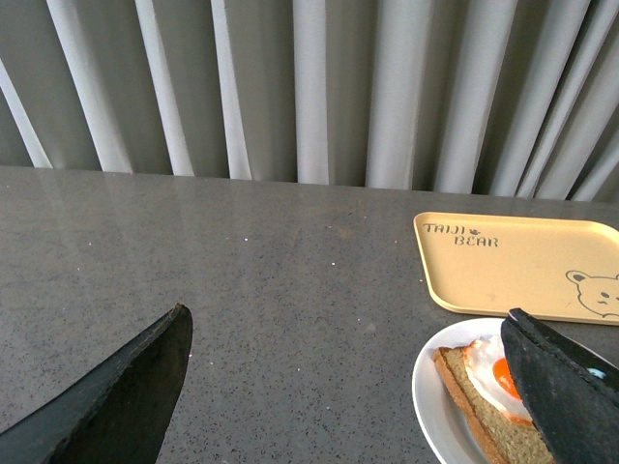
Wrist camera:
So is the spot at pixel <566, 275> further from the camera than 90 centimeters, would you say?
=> nope
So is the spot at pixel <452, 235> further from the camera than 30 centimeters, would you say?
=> yep
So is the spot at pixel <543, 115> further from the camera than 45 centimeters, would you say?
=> yep
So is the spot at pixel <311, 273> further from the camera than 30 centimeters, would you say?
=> yep
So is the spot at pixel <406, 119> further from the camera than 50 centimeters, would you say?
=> yep
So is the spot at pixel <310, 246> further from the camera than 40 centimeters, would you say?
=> yep
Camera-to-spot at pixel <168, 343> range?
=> I'd say 8.5 centimeters.
